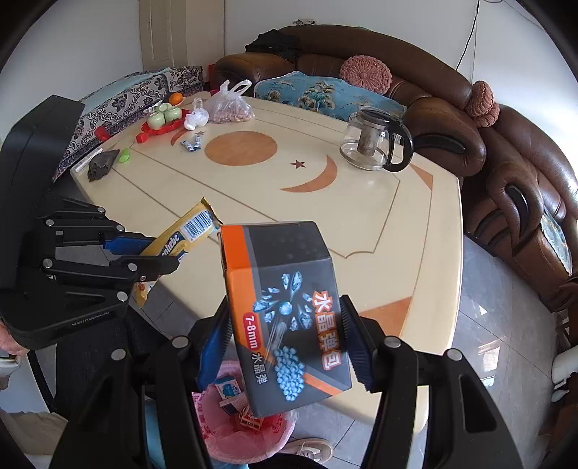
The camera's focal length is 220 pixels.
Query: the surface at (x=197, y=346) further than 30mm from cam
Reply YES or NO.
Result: YES
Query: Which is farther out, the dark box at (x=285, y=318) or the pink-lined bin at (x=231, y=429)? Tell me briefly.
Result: Looks like the pink-lined bin.
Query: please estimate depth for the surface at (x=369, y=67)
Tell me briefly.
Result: Around 1070mm.
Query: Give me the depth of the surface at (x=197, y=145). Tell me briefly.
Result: 558mm from the camera.
